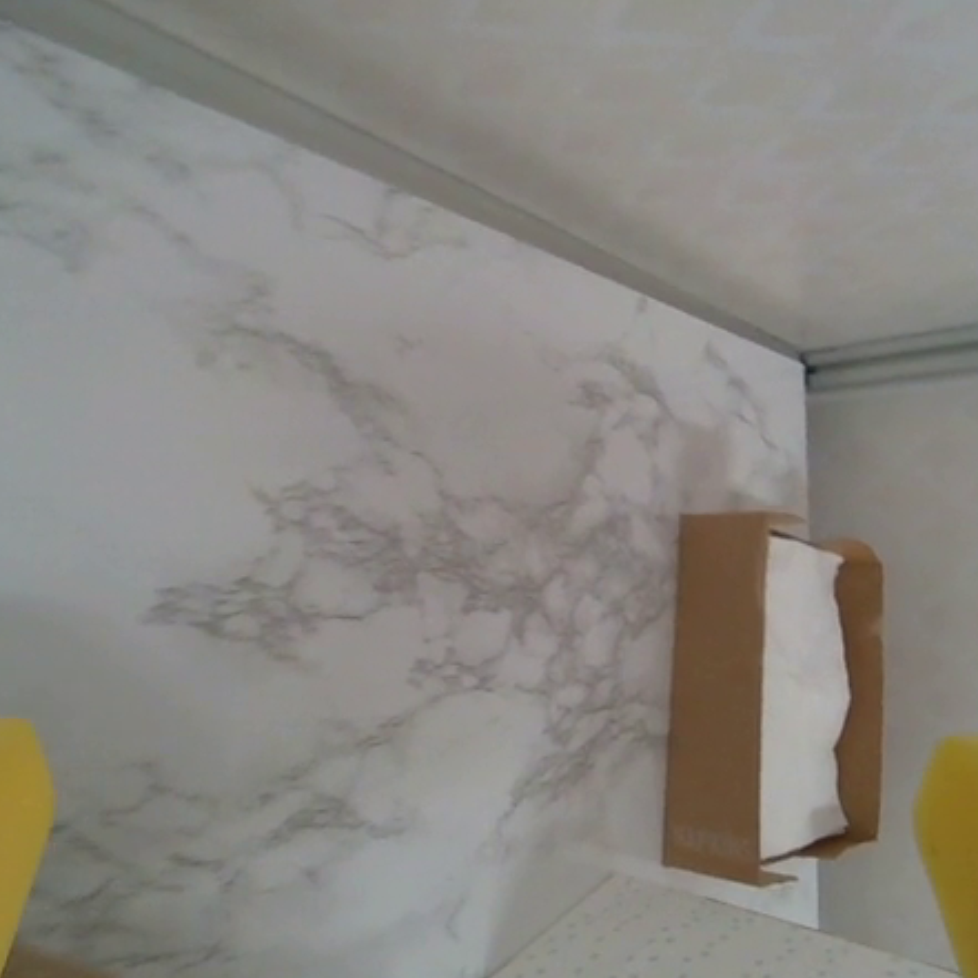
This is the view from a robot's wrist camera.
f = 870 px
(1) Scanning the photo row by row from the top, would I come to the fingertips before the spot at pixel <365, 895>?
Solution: yes
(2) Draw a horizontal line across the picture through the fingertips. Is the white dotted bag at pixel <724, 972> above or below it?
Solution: below
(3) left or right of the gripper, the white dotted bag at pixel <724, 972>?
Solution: right
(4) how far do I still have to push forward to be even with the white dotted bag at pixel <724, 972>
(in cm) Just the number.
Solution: 14.7
